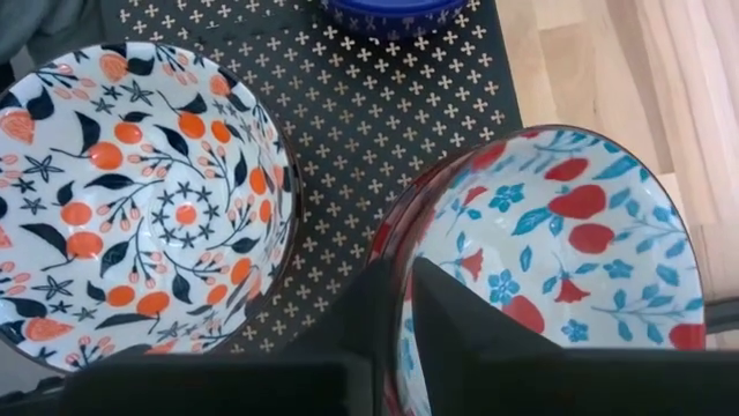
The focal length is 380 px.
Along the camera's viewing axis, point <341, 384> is 0.034 metres out.
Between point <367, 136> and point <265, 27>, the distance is 0.084 metres.
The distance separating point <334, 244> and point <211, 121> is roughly 0.084 metres.
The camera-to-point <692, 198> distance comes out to 0.330 metres.
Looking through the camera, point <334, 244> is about 0.199 metres away.
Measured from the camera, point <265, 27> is 0.205 metres away.
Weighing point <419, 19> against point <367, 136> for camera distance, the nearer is point <419, 19>.
